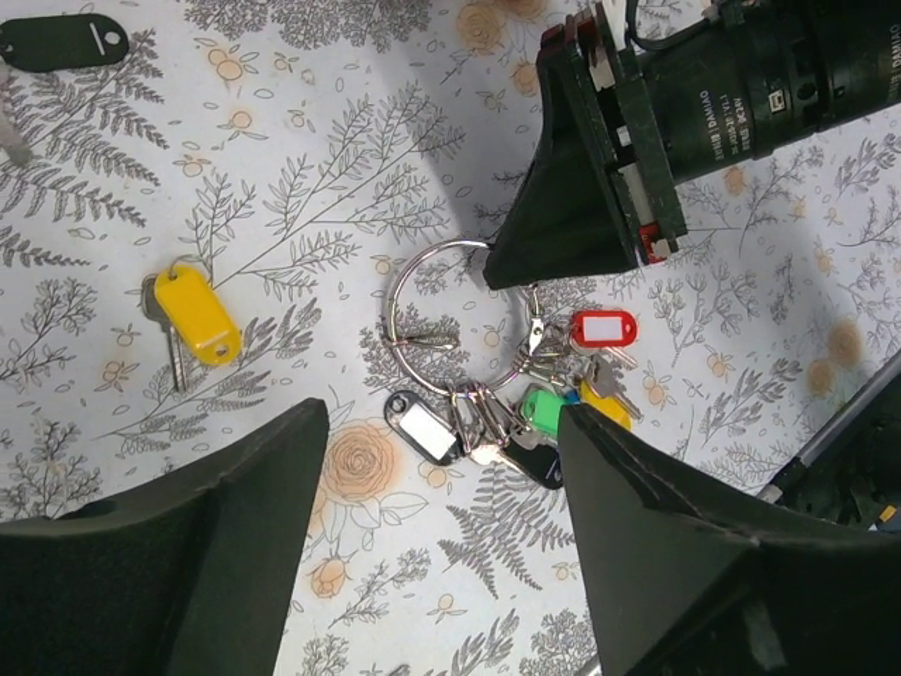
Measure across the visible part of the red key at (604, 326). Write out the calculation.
True size: about 2.1 cm
Edges: (604, 311), (604, 347)
Size in pixels = 347 - 311 = 36 px
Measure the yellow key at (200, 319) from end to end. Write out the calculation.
True size: about 4.9 cm
Edges: (167, 269), (228, 362)
Size in pixels = sqrt((228 - 167)^2 + (362 - 269)^2) = 111 px
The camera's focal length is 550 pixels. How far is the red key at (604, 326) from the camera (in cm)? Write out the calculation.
Depth = focal length * true size / size in pixels = 550 * 2.1 / 36 = 32.1 cm
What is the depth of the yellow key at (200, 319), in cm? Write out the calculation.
Depth = focal length * true size / size in pixels = 550 * 4.9 / 111 = 24.3 cm
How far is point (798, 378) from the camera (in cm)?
40.4
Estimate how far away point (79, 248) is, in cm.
23.3
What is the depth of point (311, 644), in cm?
26.4
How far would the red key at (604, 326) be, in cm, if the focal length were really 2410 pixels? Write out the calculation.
Depth = focal length * true size / size in pixels = 2410 * 2.1 / 36 = 140.6 cm
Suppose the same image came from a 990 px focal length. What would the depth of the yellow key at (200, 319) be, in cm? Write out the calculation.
Depth = focal length * true size / size in pixels = 990 * 4.9 / 111 = 43.7 cm
